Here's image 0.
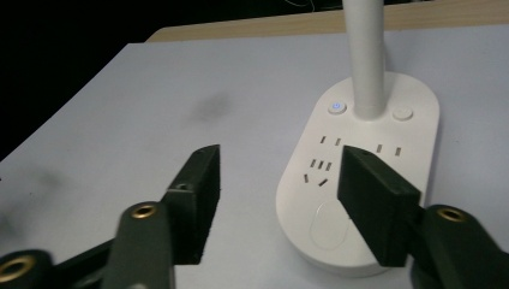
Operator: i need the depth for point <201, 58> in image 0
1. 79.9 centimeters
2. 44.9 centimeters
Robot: 2
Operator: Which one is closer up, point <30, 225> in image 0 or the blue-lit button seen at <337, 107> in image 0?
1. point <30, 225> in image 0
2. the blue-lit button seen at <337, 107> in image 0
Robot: 2
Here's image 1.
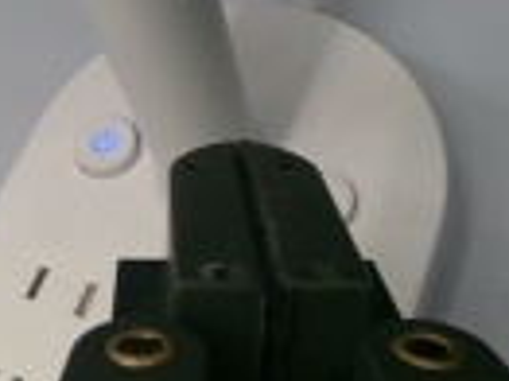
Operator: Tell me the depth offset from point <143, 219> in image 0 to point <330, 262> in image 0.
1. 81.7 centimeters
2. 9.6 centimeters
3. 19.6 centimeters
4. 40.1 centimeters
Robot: 2
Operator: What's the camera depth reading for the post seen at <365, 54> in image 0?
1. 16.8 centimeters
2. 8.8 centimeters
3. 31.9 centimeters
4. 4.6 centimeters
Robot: 1
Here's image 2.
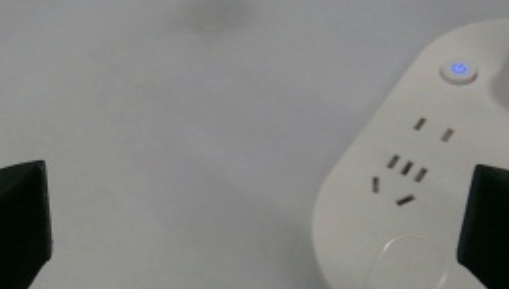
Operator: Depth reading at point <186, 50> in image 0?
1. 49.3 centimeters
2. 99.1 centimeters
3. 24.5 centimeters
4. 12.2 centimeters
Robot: 1
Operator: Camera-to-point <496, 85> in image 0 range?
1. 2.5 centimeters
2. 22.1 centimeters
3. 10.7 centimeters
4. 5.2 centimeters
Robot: 2
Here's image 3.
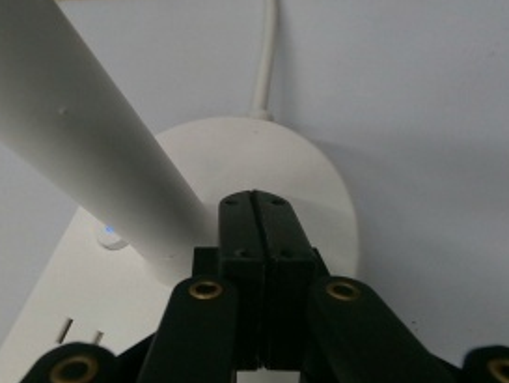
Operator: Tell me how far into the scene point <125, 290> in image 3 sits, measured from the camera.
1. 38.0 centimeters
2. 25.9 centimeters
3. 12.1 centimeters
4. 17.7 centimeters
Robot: 3
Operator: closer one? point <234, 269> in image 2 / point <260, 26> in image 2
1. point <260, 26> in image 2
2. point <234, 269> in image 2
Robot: 2
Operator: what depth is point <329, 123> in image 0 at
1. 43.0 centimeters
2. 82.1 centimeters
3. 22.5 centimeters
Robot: 3
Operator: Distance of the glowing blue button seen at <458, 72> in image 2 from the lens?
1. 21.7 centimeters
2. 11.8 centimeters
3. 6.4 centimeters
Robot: 1
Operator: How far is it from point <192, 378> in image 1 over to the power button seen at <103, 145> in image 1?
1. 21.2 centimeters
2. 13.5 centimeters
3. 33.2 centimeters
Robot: 2
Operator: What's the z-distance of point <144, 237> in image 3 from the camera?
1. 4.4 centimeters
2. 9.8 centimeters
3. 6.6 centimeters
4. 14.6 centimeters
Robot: 2
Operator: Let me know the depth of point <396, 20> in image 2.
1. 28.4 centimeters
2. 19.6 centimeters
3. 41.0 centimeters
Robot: 1
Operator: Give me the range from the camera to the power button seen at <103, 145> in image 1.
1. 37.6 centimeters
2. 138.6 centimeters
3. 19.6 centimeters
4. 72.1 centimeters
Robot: 3
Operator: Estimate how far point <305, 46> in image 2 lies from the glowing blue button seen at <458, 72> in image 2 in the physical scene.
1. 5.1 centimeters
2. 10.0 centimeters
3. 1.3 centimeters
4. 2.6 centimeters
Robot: 2
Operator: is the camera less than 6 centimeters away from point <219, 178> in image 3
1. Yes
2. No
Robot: 2
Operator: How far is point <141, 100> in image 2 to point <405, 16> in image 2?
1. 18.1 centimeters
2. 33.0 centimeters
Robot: 1
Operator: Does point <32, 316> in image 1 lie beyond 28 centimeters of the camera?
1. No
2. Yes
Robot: 1
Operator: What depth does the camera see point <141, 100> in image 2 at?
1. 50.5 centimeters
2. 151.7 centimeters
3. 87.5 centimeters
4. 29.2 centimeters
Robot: 4
